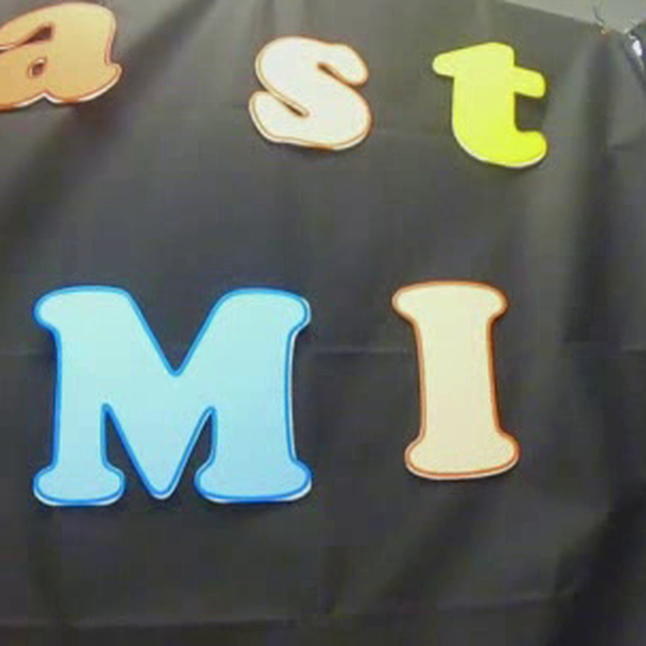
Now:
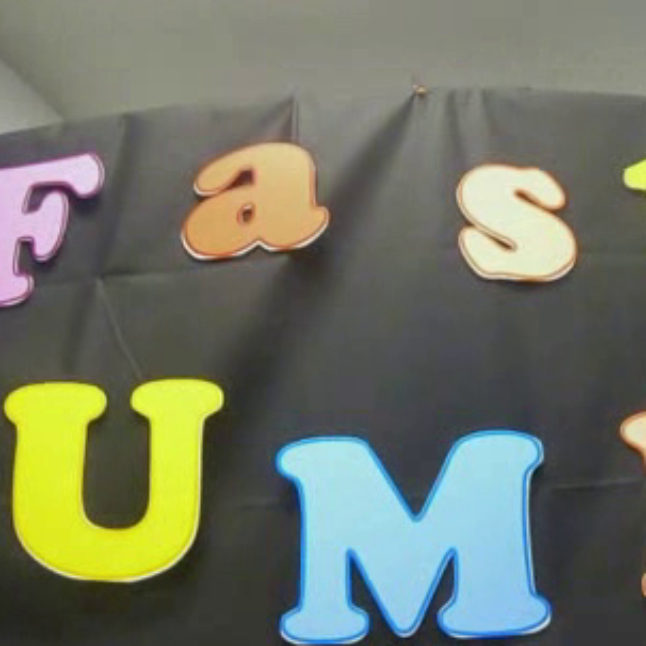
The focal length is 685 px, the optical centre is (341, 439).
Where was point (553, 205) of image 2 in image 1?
[354, 80]
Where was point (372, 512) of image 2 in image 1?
[130, 366]
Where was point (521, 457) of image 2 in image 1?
[287, 317]
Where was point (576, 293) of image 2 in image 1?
[364, 164]
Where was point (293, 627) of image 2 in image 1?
[46, 487]
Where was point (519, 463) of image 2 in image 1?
[284, 323]
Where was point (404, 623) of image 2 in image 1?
[160, 484]
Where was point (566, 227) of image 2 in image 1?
[363, 101]
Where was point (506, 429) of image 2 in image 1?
[274, 289]
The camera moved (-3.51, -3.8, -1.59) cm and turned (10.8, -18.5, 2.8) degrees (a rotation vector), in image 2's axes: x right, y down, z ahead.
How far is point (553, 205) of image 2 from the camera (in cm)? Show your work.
In image 1: (354, 80)
Lens distortion: too large to triangulate
Estimated depth ≈ 99.7 cm
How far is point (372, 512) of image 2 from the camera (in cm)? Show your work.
In image 1: (130, 366)
Lens distortion: too large to triangulate
Estimated depth ≈ 88.2 cm
